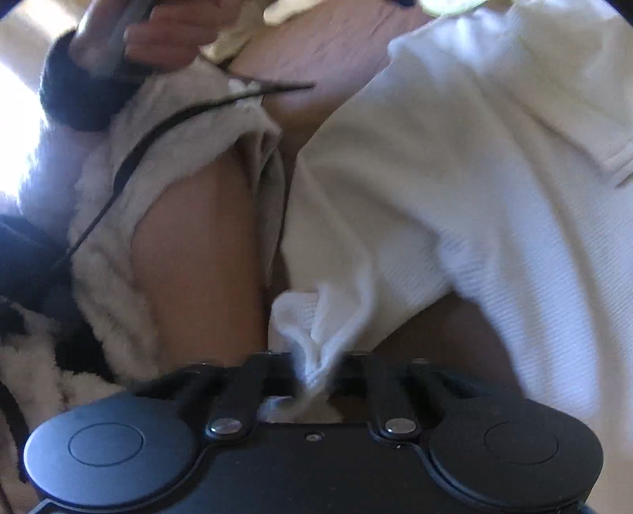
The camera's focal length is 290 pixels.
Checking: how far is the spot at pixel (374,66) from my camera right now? About 22.3 cm
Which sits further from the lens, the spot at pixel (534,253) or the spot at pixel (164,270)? The spot at pixel (164,270)
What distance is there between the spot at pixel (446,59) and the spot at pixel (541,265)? About 16.1 cm
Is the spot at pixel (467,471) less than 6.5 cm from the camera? Yes
